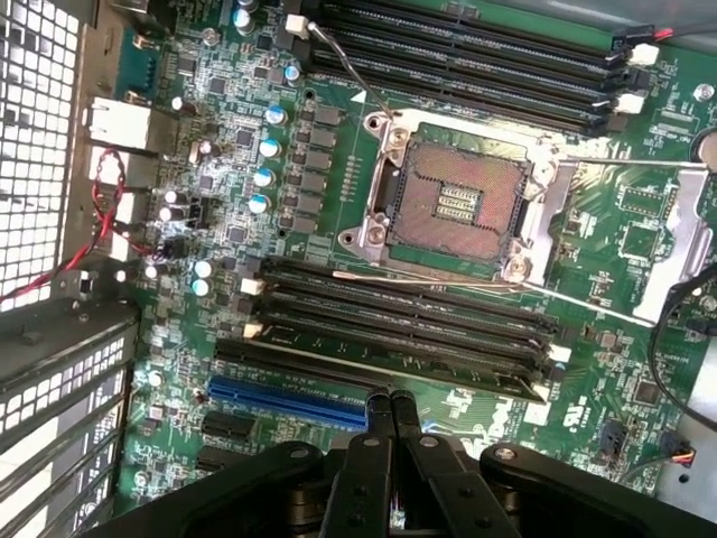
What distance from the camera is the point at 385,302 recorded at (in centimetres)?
21.8

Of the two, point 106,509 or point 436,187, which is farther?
point 106,509

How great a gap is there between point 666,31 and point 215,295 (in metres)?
0.237

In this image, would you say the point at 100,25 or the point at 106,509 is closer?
the point at 100,25

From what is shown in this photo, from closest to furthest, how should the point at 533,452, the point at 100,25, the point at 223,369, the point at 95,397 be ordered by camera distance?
the point at 533,452 < the point at 100,25 < the point at 95,397 < the point at 223,369

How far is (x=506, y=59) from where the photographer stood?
200 mm

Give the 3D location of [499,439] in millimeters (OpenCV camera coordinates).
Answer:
(75, 88, 232)

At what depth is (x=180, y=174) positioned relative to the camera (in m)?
0.213

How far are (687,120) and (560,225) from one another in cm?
7.4

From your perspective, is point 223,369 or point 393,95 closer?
point 393,95

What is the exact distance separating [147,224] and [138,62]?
75 mm

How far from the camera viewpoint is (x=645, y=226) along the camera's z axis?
0.212m

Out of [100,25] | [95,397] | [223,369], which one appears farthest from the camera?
[223,369]

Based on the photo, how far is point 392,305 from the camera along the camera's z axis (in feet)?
0.713

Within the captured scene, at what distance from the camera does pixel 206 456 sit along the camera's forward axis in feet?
0.751

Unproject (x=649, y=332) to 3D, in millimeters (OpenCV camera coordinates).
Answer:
(147, 29, 220)

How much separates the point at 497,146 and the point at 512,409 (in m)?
0.134

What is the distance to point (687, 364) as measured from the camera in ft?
0.732

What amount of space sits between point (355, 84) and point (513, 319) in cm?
13.6

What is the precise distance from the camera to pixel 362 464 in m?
0.095

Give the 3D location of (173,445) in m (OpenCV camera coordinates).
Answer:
(-0.100, 0.093, 0.236)

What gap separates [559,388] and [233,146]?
0.204m

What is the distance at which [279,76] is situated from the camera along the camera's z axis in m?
0.204
